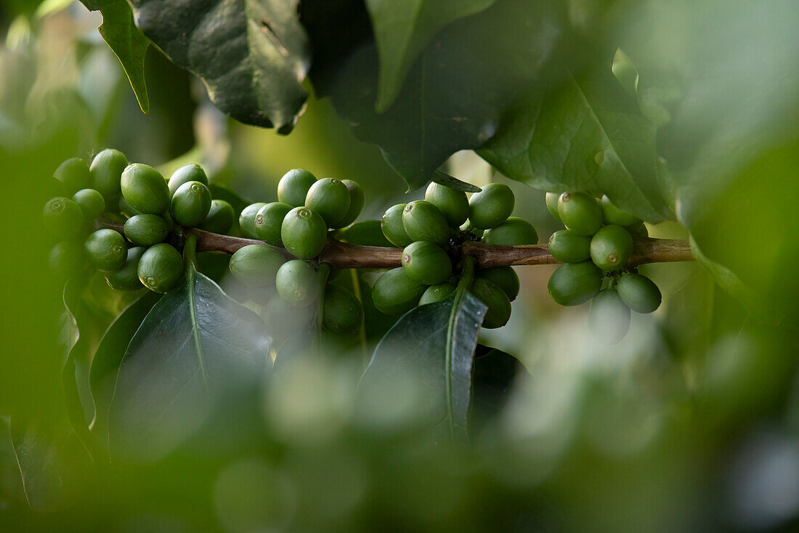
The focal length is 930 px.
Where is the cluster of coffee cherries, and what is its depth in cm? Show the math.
Position in the image: (138, 216)
Opposite edges: (44, 222), (232, 216)
Size in the image = sqrt((232 - 44)^2 + (222 - 216)^2) = 188 px
Actual size: about 5.2 cm
Distance = focal length * actual size / size in the image = 930 * 5.2 / 188 = 25.7 cm
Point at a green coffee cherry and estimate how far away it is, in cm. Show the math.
Position in the image: (396, 292)
Opposite edges: (372, 298), (425, 285)
Size in the image = sqrt((425 - 372)^2 + (298 - 285)^2) = 55 px
Actual size: about 1.5 cm
Distance = focal length * actual size / size in the image = 930 * 1.5 / 55 = 25.4 cm
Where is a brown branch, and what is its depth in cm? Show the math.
Position in the image: (466, 248)
Opposite edges: (99, 224), (690, 256)
Size in the image = sqrt((690 - 99)^2 + (256 - 224)^2) = 592 px
Actual size: about 16.3 cm
Distance = focal length * actual size / size in the image = 930 * 16.3 / 592 = 25.6 cm
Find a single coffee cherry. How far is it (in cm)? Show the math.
Position in the image: (511, 233)
Opposite edges: (482, 235), (535, 232)
Size in the image = sqrt((535 - 482)^2 + (235 - 232)^2) = 53 px
Actual size: about 1.5 cm
Distance = focal length * actual size / size in the image = 930 * 1.5 / 53 = 26.3 cm
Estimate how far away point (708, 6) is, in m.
0.196
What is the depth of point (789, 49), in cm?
18.6
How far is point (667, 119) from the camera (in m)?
0.215
